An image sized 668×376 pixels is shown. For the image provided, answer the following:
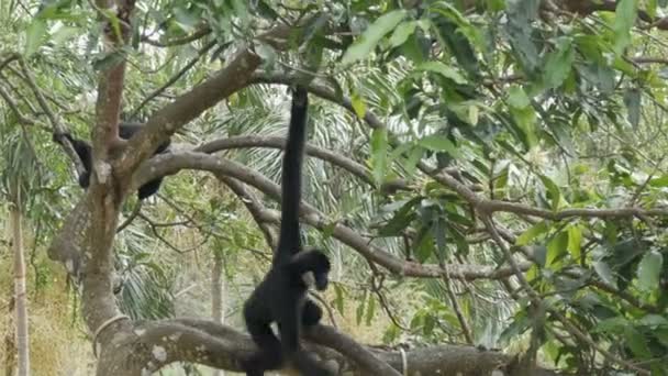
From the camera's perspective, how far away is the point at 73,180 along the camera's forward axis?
13.0 meters

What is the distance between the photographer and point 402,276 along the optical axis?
7.23m

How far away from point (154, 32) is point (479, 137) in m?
1.55

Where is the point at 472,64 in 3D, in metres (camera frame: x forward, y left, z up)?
(4.32, -0.29, 0.26)

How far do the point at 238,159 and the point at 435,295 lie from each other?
8.39 feet

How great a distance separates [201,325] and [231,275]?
679 centimetres

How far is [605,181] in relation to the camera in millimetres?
7867

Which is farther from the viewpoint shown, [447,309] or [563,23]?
[447,309]

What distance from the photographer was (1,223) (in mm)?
16437

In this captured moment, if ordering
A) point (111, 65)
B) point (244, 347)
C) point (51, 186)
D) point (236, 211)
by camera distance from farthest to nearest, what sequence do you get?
point (236, 211) > point (51, 186) > point (244, 347) > point (111, 65)

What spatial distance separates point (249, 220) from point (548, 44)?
424 inches

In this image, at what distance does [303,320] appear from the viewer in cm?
889

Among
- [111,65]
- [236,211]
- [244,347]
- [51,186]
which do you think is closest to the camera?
[111,65]

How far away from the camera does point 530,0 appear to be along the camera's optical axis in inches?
164

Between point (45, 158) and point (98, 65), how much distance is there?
672 cm

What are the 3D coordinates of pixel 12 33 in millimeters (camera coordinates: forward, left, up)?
(10719, 1691, 812)

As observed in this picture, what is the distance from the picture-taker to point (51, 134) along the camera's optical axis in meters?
11.3

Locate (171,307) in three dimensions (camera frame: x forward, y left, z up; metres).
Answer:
(15.89, 1.26, -0.93)

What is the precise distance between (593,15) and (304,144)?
2.81 m

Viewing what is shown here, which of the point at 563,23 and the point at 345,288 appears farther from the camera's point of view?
the point at 345,288

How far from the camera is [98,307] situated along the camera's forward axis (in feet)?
25.7

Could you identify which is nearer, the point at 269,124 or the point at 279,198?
the point at 279,198

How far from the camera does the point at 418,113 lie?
5.10m
